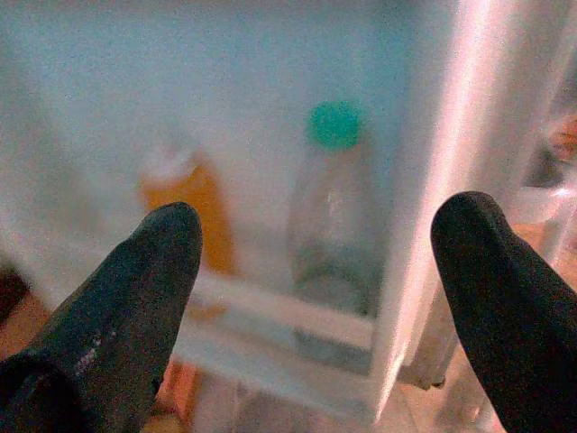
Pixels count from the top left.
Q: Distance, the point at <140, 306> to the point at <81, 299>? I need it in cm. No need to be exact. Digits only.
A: 1
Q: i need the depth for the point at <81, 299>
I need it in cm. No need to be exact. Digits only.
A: 6
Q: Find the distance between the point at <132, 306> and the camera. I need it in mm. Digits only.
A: 63
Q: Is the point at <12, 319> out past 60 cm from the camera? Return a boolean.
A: False
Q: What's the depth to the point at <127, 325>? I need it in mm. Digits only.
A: 61
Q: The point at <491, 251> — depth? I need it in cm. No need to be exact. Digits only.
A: 8
